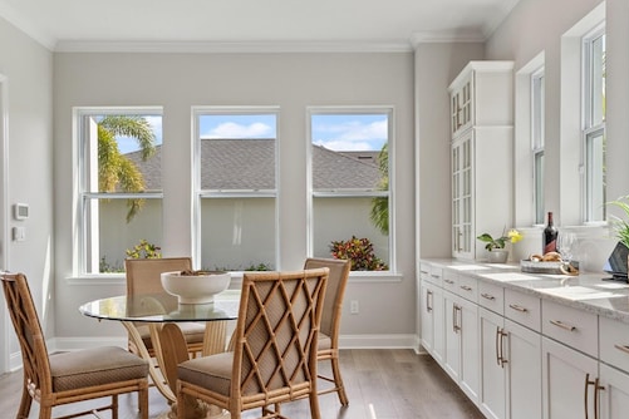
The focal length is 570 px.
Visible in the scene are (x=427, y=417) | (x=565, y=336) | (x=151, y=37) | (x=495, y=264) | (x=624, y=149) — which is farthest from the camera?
(x=151, y=37)

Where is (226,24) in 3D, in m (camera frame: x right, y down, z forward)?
(-0.73, -1.54, 4.77)

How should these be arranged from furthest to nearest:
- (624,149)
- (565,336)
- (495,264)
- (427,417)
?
(495,264), (427,417), (624,149), (565,336)

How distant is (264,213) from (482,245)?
205 cm

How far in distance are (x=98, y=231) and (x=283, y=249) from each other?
175cm

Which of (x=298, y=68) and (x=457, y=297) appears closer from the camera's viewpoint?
(x=457, y=297)

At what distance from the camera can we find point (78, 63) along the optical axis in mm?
5297

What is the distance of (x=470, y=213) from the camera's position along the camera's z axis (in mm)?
4388

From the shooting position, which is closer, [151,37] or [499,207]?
[499,207]

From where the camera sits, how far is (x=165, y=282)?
3037 mm

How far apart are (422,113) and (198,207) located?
2214mm

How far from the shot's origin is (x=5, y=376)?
4.31 metres

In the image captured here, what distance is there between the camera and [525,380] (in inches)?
92.8

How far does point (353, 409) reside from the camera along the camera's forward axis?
3410 millimetres

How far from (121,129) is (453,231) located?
10.5 feet

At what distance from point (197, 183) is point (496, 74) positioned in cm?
279

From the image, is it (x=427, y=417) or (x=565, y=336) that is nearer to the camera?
(x=565, y=336)

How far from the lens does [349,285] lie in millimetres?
5210

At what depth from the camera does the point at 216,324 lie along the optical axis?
123 inches

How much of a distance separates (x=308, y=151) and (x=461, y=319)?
2.39 metres

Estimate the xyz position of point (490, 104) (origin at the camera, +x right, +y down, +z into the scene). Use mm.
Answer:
(1326, -790, 4258)

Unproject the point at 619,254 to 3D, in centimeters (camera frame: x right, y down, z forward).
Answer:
(134, 20, 244)

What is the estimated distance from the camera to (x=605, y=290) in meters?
2.13
